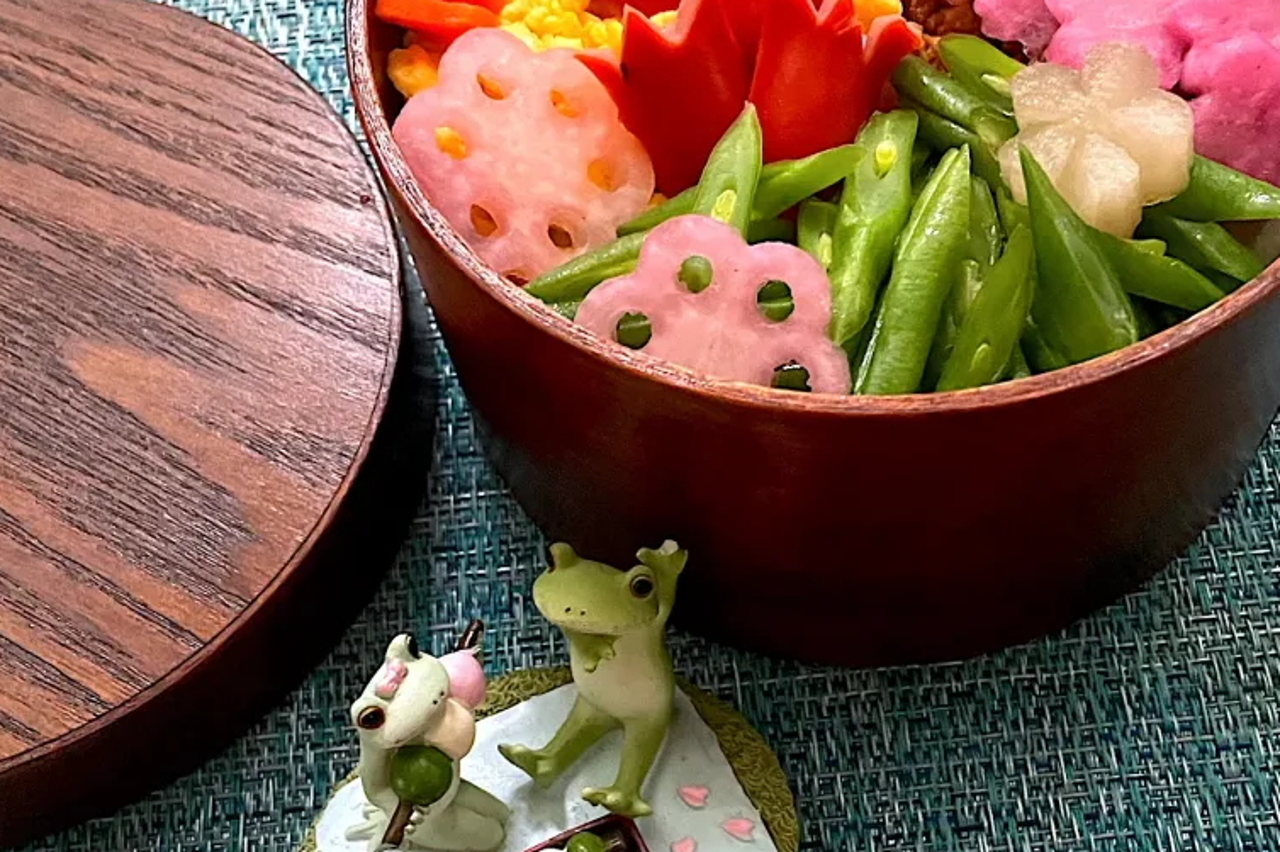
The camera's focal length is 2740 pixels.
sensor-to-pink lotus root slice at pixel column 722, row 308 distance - 34 cm
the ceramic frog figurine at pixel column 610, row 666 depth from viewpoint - 35 cm
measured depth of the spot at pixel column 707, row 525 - 36 cm
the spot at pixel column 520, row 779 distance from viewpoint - 37 cm
